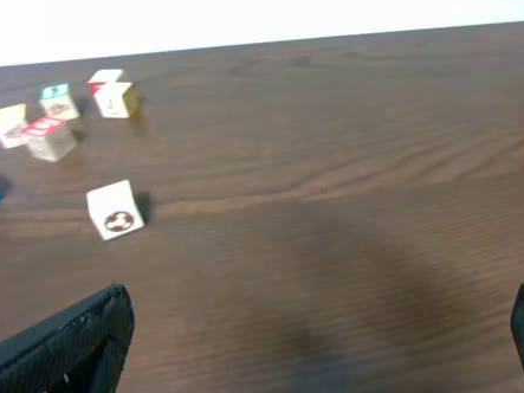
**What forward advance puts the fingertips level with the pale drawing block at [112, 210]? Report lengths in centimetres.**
18.0

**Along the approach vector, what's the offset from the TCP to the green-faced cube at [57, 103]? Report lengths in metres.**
0.333

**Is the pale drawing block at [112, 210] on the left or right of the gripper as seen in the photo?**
left

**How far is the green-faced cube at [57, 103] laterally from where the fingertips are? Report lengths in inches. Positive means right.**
-11.1

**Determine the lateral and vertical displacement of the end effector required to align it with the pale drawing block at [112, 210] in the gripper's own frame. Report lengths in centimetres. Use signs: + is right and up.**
[-15.5, -7.1]

